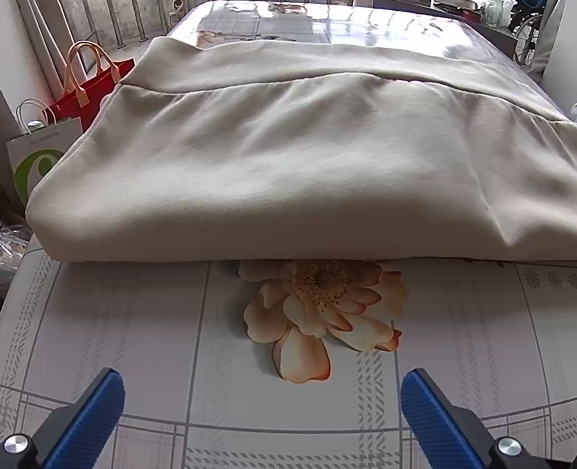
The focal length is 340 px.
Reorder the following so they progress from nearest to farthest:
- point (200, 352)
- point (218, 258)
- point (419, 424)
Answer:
point (419, 424) → point (200, 352) → point (218, 258)

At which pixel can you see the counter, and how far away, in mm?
(158, 351), 156 mm

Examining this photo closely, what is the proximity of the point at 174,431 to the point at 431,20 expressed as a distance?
758mm

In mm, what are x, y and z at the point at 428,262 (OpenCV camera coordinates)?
(84, 15, 195)

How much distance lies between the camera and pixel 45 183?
0.18m

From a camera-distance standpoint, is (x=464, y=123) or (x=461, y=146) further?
(x=464, y=123)

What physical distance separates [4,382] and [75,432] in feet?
0.43

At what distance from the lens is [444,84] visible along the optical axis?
0.25m

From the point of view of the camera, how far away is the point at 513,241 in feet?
0.58

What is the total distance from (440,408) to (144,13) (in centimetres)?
229.0

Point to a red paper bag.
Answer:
(91, 89)

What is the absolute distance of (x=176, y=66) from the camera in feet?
0.91

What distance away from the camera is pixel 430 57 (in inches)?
11.53

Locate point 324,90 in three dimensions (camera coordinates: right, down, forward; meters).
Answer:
(0.027, -0.103, 0.230)

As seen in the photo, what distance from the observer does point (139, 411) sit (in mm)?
135

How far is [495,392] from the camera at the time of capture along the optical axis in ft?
0.48

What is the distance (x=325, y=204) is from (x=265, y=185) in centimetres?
3.3

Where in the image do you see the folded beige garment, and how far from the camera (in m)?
(331, 167), 0.185 m

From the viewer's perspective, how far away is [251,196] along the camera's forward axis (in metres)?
0.18

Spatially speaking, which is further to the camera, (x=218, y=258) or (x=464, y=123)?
(x=464, y=123)
